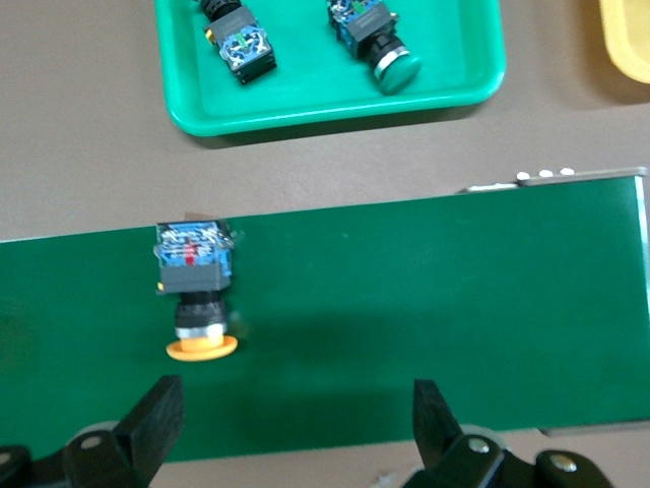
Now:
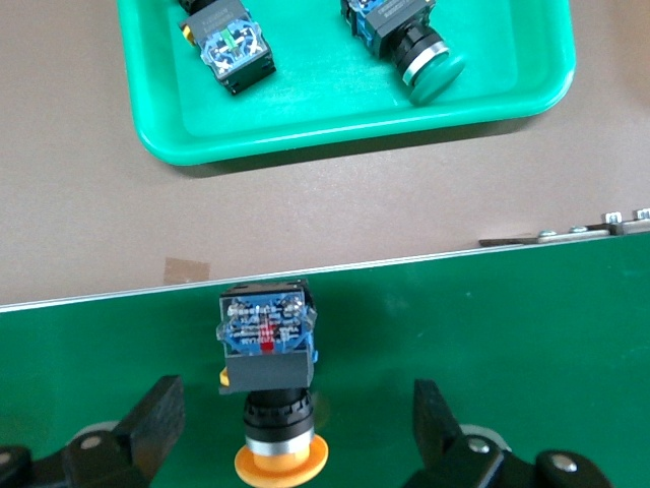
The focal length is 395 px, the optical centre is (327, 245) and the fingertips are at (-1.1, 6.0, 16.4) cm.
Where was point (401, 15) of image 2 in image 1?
[373, 26]
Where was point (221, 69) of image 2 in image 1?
[235, 63]
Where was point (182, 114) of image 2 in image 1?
[202, 98]
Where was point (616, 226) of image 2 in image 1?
[523, 181]
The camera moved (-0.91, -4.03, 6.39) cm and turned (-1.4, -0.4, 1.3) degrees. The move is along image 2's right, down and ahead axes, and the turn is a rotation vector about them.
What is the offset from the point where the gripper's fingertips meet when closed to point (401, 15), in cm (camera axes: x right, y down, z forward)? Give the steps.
Match in image 1: (373, 26)
Lens distortion: small
Without the rotation = (373, 26) rotated by (1.4, 0.4, -1.3) degrees = (371, 12)
Disparity in x = 371 - 401 = -30 px
Pixels from centre = 371 - 327 = 44 px
Depth = (focal length · move right - pixels from centre · move ahead) / disparity = (395 · (-0.91) - 44 · 6.39) / (-30) = (-359.45 - 281.16) / (-30) = -640.61 / (-30) = 21.4 cm
Right of the camera ≈ 4.0 cm
Down from the camera ≈ -12.7 cm
From the fingertips = (right, down, depth) - fingertips = (4.0, -12.7, 21.4) - (-1.1, 6.0, 16.4) = (5.1, -18.7, 5.0) cm
Would closing now pinch that exact spot? no
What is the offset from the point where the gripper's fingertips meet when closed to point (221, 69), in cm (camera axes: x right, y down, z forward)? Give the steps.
Match in image 1: (235, 63)
Lens distortion: small, but the shift is too small to rely on once the turn is undone
Estimated depth ≈ 22.1 cm
Right of the camera ≈ -6.0 cm
Down from the camera ≈ -10.0 cm
From the fingertips = (right, down, depth) - fingertips = (-6.0, -10.0, 22.1) - (-1.1, 6.0, 16.4) = (-4.9, -16.0, 5.7) cm
Would closing now pinch that exact spot? no
